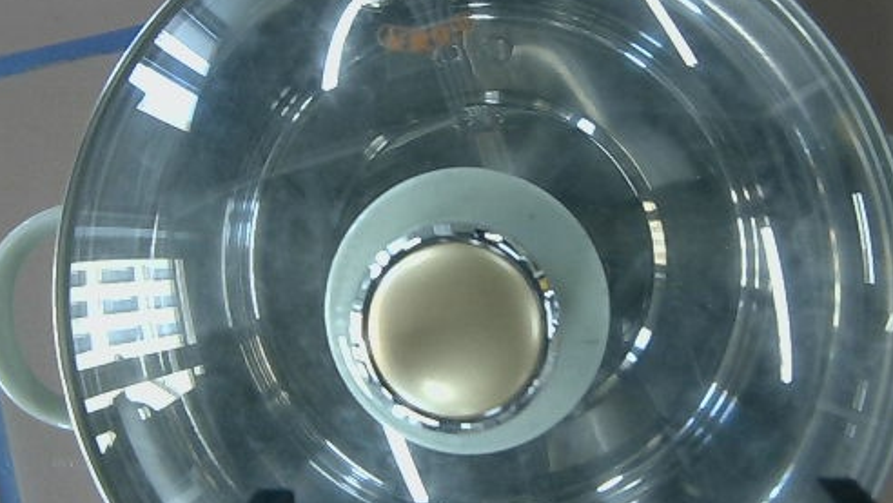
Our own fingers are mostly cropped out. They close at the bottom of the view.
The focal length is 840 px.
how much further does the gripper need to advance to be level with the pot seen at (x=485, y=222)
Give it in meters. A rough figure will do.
0.04 meters
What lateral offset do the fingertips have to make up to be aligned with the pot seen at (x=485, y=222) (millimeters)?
12 millimeters to the left
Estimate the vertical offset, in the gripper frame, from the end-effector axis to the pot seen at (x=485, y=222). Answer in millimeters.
48 millimeters up
